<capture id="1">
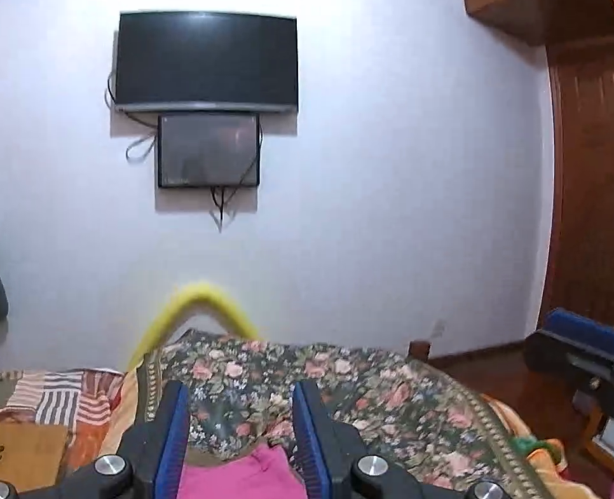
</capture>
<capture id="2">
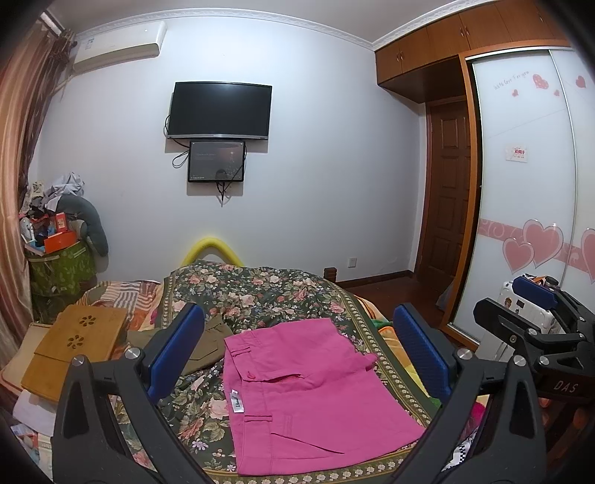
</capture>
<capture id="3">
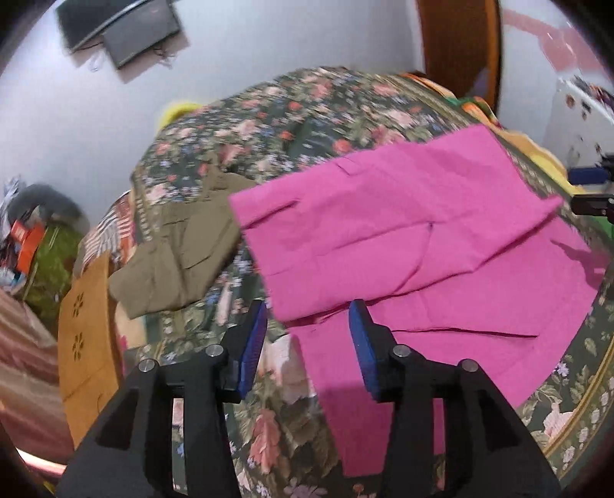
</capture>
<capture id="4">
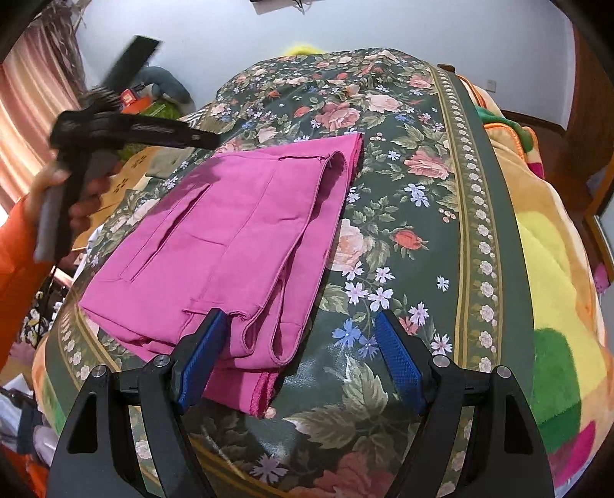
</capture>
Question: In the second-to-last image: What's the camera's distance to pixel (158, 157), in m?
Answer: 0.48 m.

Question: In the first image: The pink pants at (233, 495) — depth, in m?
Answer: 0.48 m.

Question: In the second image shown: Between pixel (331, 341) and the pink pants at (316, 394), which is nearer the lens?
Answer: The pink pants at (316, 394).

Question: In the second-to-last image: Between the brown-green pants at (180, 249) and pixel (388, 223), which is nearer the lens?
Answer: Pixel (388, 223).

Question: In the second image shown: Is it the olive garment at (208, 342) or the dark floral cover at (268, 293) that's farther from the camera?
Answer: The dark floral cover.

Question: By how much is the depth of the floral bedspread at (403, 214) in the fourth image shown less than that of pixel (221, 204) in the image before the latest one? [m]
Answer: 0.20 m.

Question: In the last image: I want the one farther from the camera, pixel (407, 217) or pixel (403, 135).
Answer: Pixel (403, 135).

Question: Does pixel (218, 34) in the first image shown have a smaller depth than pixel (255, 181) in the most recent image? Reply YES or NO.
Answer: NO.

